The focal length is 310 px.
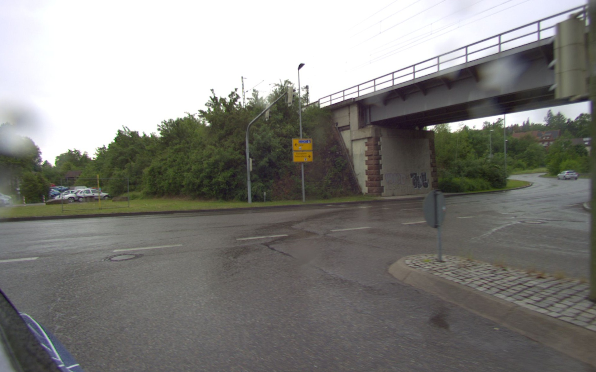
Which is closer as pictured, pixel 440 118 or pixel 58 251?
pixel 58 251

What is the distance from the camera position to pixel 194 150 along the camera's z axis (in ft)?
92.1

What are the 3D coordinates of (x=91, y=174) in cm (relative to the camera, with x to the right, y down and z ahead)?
(-4490, -220, 6897)

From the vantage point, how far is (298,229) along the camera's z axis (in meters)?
10.4

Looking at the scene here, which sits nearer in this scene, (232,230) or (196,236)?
(196,236)

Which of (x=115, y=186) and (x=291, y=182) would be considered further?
(x=115, y=186)

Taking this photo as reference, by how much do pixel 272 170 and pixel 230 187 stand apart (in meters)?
3.91

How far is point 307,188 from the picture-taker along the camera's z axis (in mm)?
25727

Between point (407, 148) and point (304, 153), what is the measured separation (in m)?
11.5

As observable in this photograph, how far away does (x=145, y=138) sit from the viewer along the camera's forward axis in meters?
45.8

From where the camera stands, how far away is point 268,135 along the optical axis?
81.2 feet

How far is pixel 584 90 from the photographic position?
10.6ft

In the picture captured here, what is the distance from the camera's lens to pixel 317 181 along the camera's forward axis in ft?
88.4

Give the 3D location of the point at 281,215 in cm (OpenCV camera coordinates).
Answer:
(-60, 155, 1585)

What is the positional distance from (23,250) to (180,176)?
1936cm

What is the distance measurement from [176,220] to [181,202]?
11.4 metres

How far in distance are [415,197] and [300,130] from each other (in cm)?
1226

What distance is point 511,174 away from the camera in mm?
35863

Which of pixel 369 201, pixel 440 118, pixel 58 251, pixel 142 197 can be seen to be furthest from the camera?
pixel 142 197

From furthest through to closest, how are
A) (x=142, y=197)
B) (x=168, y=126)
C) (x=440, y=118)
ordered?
1. (x=168, y=126)
2. (x=142, y=197)
3. (x=440, y=118)

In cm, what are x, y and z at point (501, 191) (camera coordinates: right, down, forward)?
(2264, 67, 3372)

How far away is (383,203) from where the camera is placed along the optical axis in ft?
80.7

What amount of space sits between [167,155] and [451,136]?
119 feet
